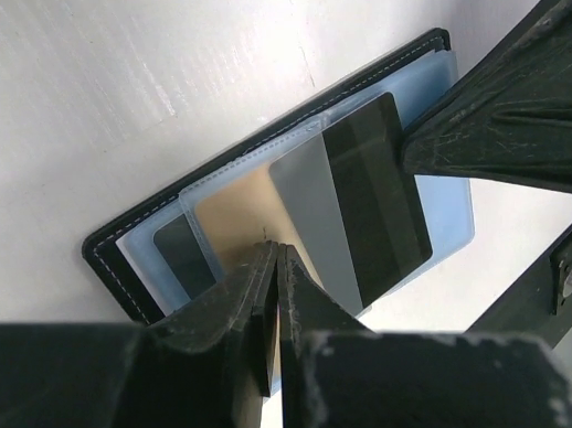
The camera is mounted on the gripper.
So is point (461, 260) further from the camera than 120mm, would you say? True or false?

True

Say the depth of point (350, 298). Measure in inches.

7.5in, roughly.

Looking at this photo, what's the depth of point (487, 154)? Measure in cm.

Somewhere near 15.5cm.

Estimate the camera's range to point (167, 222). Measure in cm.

The camera is 13.0cm from point (167, 222).

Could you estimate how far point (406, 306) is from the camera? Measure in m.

It's 0.233m away.

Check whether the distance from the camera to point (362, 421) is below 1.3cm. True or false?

False

